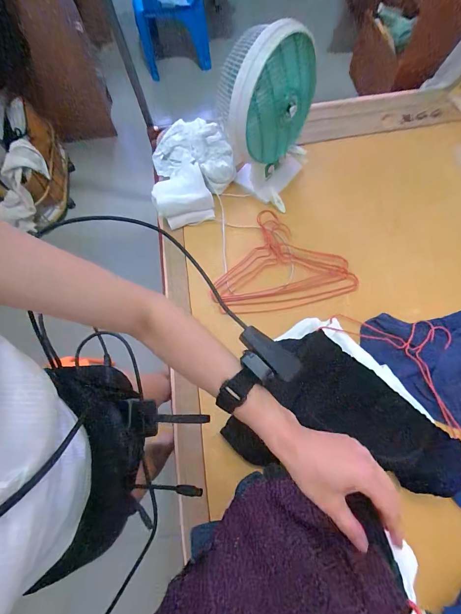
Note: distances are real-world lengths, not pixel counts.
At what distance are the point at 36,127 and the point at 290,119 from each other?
1.29 m

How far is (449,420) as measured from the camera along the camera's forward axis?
73.6 cm

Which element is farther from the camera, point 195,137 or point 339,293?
point 195,137

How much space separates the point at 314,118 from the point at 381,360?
0.85 meters

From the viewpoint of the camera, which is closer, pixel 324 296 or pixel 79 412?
pixel 79 412

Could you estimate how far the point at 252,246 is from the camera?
3.017 feet

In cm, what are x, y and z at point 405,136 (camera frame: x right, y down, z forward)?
(62.3, -60.7, 109.2)

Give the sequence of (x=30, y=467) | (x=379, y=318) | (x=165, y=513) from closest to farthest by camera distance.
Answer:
(x=30, y=467), (x=165, y=513), (x=379, y=318)

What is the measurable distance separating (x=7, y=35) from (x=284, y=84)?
1120 millimetres

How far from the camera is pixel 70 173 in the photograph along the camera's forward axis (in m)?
1.58

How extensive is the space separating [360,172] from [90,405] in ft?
3.90

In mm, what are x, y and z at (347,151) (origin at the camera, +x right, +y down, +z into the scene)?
(428, -571, 1124)

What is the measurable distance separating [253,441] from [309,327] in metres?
0.32

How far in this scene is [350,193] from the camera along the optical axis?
3.891ft

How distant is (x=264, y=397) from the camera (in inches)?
12.49

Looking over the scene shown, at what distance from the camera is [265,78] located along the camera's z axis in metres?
0.67

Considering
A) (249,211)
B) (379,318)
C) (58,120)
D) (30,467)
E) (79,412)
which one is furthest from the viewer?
(58,120)

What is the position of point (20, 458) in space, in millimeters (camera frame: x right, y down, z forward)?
(-145, 105, 212)

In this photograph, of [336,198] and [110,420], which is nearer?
[110,420]

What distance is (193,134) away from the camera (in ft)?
3.36

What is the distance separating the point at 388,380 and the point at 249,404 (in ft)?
1.86

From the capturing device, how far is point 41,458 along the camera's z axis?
232 millimetres

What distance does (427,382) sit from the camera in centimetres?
77.0
